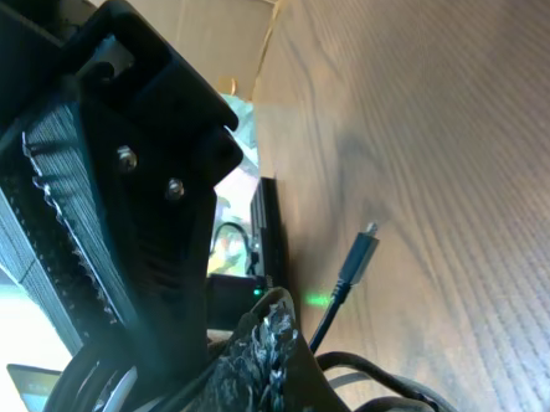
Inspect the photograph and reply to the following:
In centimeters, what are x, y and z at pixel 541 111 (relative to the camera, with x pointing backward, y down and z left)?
(-18.9, -4.4, -12.2)

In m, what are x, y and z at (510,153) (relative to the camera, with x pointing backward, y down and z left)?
(-0.202, -0.026, -0.115)

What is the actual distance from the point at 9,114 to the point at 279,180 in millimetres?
463

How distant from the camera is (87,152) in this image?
10.1 centimetres

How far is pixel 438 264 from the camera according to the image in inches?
9.35

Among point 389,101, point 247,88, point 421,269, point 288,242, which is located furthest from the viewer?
point 247,88

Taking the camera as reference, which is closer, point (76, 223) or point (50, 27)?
point (76, 223)

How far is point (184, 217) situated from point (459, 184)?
0.551ft

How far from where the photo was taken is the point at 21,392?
1454mm

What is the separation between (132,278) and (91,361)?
0.02 m

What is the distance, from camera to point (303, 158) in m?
0.50

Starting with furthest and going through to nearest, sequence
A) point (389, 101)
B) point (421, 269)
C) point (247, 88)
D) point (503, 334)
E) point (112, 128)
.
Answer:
point (247, 88) → point (389, 101) → point (421, 269) → point (503, 334) → point (112, 128)

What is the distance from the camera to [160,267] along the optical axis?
0.358 ft

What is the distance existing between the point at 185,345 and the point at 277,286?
1.216 feet

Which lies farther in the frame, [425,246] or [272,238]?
[272,238]

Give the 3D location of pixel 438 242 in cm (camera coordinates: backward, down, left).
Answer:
(-24.1, 2.1, -9.6)

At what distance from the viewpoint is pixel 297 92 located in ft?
1.86

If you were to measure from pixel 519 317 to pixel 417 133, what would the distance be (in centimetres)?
13.8

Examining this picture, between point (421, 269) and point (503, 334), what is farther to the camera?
point (421, 269)

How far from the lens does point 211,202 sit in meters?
0.14

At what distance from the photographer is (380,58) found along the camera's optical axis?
34.8cm

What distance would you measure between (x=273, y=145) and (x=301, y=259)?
0.25 meters

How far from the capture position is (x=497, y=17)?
8.85 inches
